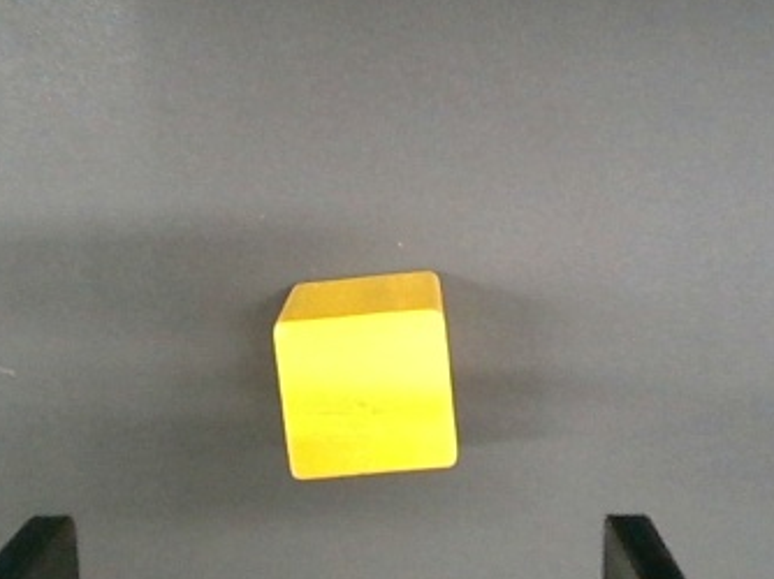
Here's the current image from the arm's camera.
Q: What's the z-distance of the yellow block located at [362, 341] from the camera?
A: 9.9 in
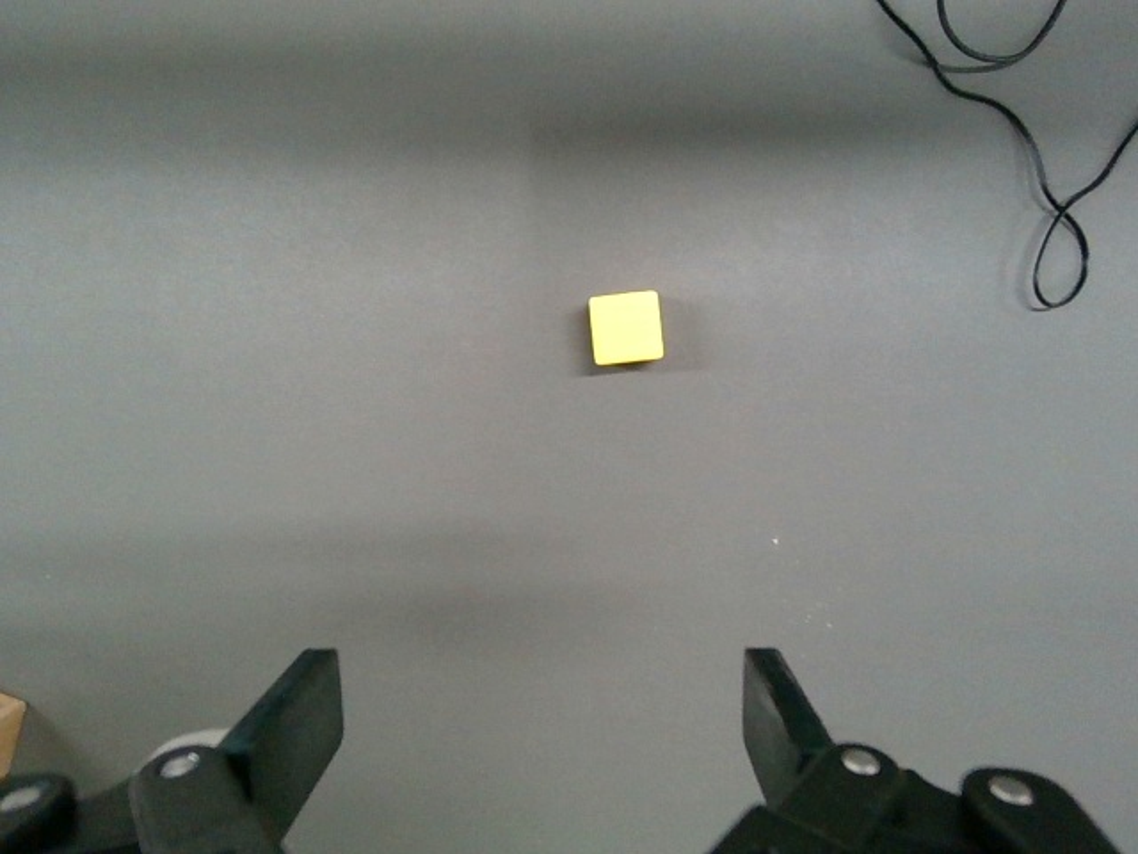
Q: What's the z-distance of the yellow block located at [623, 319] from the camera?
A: 19.5 in
